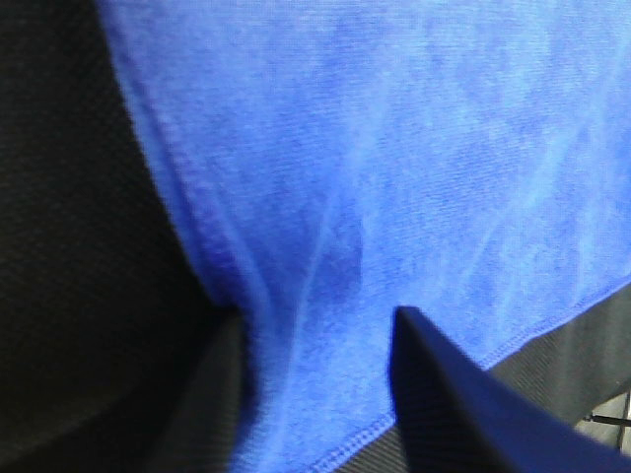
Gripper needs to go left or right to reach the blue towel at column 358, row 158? right
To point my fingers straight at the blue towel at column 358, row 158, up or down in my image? up
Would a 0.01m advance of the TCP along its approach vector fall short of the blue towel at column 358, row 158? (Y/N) Y
